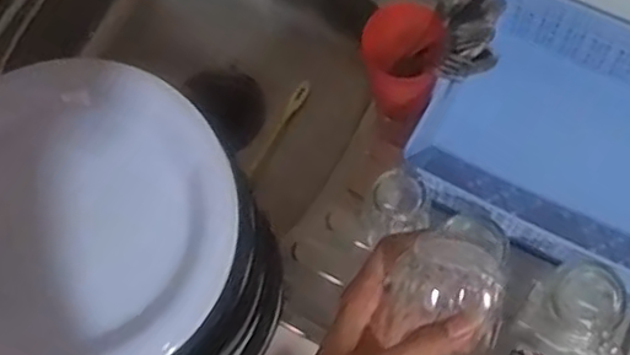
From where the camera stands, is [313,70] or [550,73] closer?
[550,73]

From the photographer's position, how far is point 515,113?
0.819 m

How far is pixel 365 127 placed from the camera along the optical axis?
751 millimetres

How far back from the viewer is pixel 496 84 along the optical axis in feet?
2.656

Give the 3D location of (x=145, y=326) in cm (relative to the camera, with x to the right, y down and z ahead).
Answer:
(-10.9, 9.7, 47.9)

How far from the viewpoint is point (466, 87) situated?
814 mm

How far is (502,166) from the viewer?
0.834 metres

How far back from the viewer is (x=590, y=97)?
79.3 centimetres

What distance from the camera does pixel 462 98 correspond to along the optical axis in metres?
0.822

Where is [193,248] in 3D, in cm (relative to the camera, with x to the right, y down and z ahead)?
(-8.0, 4.7, 48.8)

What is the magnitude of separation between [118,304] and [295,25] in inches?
20.41

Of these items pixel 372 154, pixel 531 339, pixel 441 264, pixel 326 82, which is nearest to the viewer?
pixel 441 264

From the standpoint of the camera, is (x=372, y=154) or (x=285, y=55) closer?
(x=372, y=154)

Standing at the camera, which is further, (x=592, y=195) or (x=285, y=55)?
(x=285, y=55)

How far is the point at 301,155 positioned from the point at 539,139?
0.273 m

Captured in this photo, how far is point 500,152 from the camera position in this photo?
830 mm

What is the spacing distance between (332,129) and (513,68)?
21.5 cm

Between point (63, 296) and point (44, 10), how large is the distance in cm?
46.5

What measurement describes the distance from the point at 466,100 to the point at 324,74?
0.175 m

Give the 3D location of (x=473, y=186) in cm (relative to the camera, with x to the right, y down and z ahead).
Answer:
(15.6, 0.8, 70.7)

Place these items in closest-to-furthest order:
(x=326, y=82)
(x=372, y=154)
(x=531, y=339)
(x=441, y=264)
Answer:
1. (x=441, y=264)
2. (x=531, y=339)
3. (x=372, y=154)
4. (x=326, y=82)

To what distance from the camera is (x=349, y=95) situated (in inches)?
33.87
